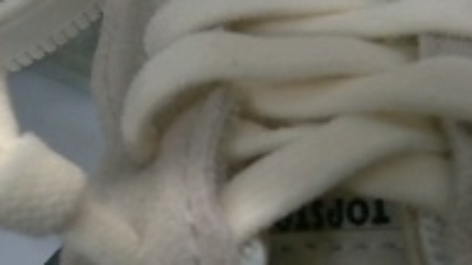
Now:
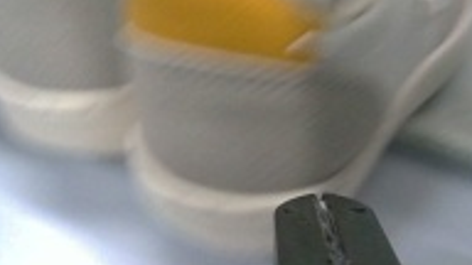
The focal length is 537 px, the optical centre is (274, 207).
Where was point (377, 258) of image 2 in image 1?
on the gripper
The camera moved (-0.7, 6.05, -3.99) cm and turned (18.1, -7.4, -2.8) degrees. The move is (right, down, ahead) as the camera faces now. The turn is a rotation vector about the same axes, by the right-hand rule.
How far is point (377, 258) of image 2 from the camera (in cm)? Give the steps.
Same point in image 1: it moves with the camera, so can't triangulate
Estimated depth ≈ 8.1 cm
